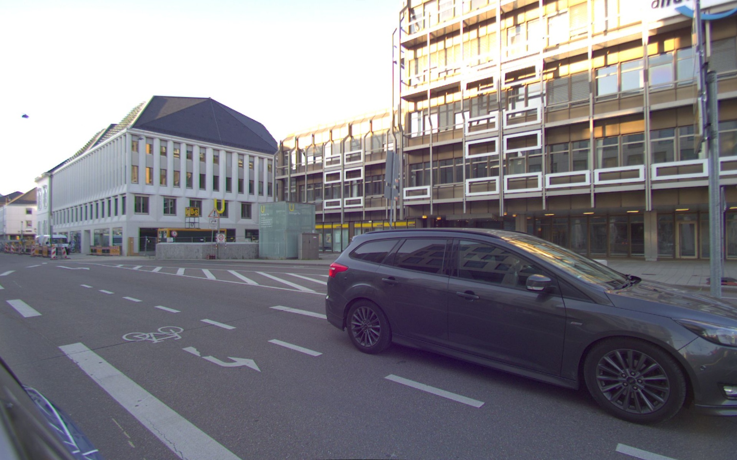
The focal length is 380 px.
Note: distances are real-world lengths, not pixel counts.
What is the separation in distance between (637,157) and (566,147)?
20.5 ft

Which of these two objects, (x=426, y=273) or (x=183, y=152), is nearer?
(x=426, y=273)

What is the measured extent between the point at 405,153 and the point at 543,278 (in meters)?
27.1

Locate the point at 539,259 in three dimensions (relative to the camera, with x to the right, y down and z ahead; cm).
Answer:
(157, 26, 341)

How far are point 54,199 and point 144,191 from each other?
3761 centimetres

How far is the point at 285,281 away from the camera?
12.5 metres

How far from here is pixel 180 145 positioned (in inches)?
1759

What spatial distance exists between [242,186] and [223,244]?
25539 millimetres

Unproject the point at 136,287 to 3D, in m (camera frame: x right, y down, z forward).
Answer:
(-6.54, 1.65, 11.03)

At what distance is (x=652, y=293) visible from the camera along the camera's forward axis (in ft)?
9.92

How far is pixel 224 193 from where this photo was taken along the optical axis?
159 feet

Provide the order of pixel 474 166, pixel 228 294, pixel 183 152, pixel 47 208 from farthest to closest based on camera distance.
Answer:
pixel 47 208 > pixel 183 152 > pixel 474 166 > pixel 228 294

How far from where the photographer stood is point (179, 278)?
13.5 metres

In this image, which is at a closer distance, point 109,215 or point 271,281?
point 271,281

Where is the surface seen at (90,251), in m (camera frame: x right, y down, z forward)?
(-35.10, 2.85, 49.42)

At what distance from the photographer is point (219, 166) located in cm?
4830

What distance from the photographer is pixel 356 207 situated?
34848 millimetres

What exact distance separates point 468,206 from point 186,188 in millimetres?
33841

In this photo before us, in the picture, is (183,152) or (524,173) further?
(183,152)

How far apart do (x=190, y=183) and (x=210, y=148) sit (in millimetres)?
5022

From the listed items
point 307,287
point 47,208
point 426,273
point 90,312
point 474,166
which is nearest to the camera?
point 426,273

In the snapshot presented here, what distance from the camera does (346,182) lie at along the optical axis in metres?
35.7

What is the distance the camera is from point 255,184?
5198 cm
